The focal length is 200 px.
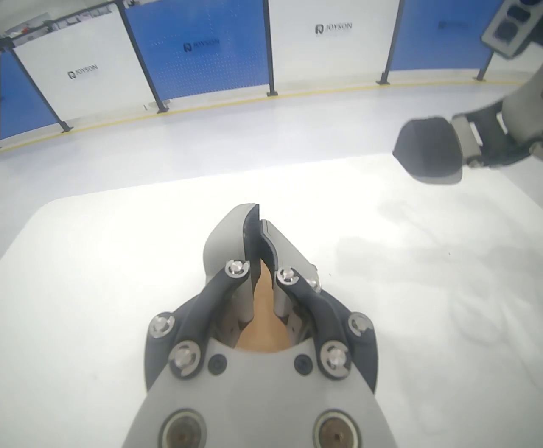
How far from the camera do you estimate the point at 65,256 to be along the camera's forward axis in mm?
333

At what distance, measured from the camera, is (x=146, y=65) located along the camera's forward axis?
226.3cm

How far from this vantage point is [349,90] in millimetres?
2445

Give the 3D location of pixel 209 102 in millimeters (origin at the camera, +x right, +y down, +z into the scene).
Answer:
(-716, -1608, 2651)

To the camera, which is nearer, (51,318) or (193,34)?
(51,318)

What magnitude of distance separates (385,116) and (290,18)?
1.43m

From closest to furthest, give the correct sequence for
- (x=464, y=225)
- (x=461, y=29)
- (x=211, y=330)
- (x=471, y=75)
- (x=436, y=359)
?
(x=211, y=330)
(x=436, y=359)
(x=464, y=225)
(x=461, y=29)
(x=471, y=75)

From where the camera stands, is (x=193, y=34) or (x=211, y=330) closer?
(x=211, y=330)

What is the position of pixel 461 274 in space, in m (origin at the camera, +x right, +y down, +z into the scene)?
(0.257, 0.066, 0.249)

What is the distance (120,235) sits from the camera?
13.93 inches

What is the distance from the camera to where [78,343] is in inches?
9.43

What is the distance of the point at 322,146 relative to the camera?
68.24 inches

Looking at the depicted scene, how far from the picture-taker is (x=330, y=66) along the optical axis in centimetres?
238.3

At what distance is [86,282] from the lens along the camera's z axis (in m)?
0.30

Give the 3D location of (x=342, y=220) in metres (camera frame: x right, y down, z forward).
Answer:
(0.127, -0.006, 0.327)

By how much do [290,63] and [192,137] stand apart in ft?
4.91

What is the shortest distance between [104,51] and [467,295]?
11.298 feet

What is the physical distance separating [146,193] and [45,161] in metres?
3.00

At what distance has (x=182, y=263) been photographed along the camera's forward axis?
303 mm

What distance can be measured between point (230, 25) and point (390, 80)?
205.2cm

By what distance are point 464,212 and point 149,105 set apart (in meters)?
3.32

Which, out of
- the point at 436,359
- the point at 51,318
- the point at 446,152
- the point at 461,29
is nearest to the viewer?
the point at 446,152

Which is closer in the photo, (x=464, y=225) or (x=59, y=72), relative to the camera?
(x=464, y=225)
